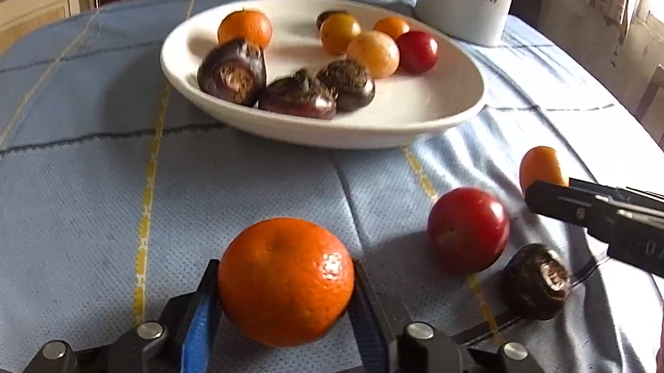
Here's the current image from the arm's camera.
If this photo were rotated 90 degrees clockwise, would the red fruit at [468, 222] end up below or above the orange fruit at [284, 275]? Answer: below
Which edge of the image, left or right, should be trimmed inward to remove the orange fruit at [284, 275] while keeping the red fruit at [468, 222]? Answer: left
